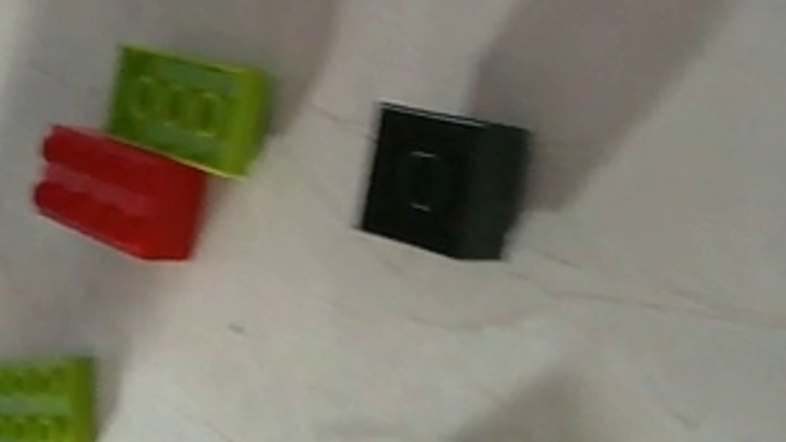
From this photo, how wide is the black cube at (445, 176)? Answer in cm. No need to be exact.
4 centimetres
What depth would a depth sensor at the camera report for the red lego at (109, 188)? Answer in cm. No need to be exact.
32 centimetres
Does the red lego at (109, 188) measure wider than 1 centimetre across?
yes
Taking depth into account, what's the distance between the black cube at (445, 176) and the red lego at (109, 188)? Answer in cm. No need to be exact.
13 centimetres
